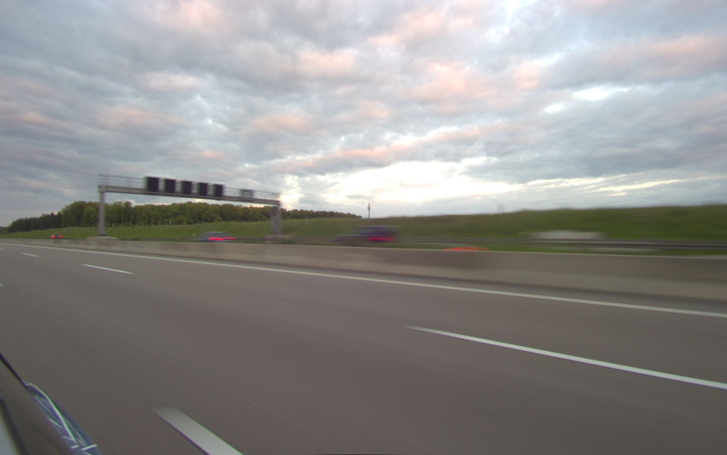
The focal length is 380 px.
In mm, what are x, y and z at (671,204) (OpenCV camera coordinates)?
(23015, -1513, 27673)

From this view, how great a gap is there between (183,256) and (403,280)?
15.3m

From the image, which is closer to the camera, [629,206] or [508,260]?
[508,260]

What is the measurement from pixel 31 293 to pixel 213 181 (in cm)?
3606

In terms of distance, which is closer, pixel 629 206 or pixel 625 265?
pixel 625 265

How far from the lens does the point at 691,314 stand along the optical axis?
6.06 metres

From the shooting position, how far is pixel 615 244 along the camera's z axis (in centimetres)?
2300

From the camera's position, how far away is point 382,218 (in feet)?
146

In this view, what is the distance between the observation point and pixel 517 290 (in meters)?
8.66

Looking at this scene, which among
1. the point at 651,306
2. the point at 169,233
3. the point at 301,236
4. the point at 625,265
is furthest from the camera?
the point at 169,233

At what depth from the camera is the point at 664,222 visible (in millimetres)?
25959

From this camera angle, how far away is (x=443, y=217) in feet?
128

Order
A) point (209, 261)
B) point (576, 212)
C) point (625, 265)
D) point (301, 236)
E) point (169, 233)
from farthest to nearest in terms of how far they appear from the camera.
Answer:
point (169, 233), point (301, 236), point (576, 212), point (209, 261), point (625, 265)

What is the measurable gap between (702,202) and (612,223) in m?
5.95

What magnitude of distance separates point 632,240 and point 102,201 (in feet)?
141

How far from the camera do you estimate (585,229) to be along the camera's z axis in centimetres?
2856

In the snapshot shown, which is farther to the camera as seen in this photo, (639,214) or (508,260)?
(639,214)

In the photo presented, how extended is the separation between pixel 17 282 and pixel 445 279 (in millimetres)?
12890

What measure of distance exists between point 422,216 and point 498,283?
32.5 meters

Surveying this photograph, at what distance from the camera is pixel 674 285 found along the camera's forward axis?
7407mm

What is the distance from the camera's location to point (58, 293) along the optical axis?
30.6 feet

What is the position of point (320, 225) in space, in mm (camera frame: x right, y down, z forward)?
(-4993, -123, 49997)

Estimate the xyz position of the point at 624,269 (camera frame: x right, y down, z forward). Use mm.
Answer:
(5649, 895, 8005)
